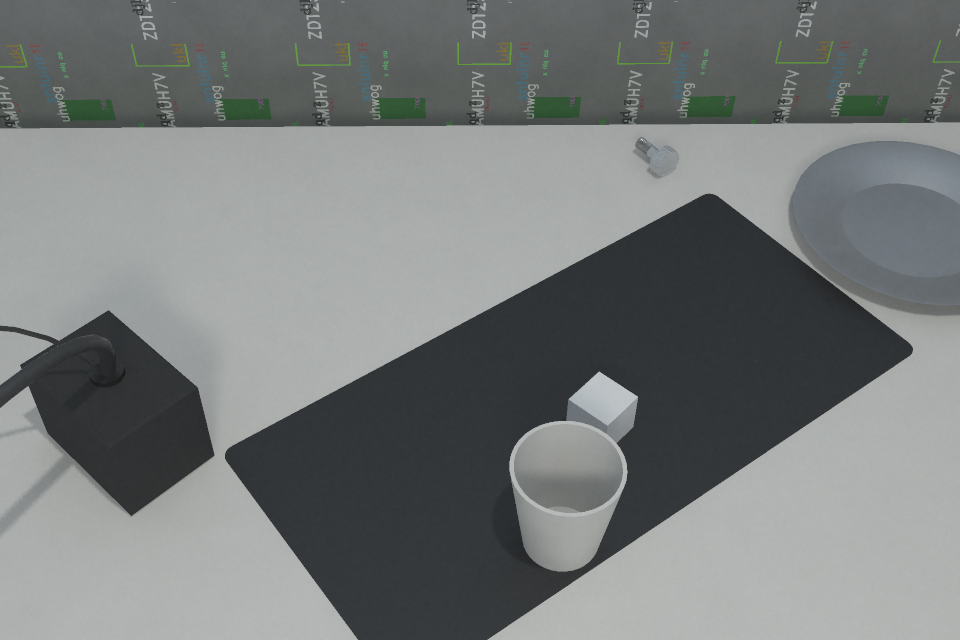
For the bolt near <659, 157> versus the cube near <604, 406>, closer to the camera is the cube.
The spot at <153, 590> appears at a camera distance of 88.0cm.
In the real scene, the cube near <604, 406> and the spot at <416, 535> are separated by 17.6cm, point to point.
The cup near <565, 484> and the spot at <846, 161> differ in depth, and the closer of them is the cup near <565, 484>.
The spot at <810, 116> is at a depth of 136.6cm.
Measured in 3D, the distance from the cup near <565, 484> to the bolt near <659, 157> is 40.4cm.
